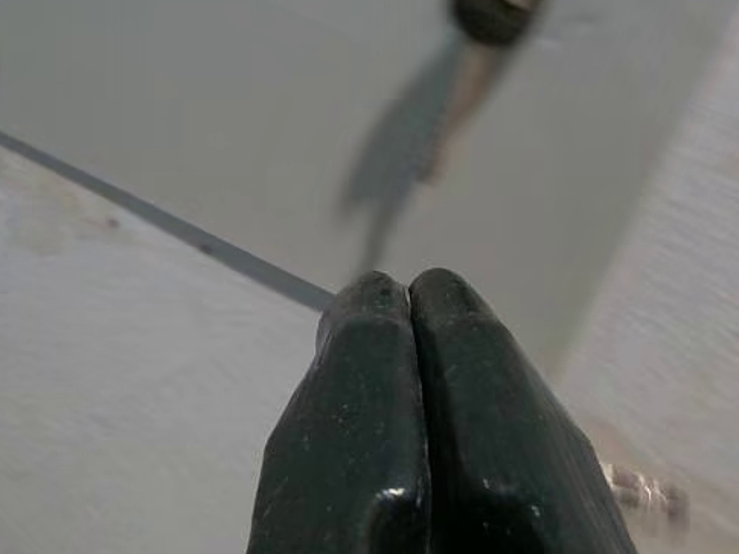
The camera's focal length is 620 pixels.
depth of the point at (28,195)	29.6 cm
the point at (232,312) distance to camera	26.3 cm
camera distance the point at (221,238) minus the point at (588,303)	4.8 cm
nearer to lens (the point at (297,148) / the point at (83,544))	The point at (297,148)
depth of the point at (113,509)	32.6 cm
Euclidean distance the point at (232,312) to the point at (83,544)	18.6 cm
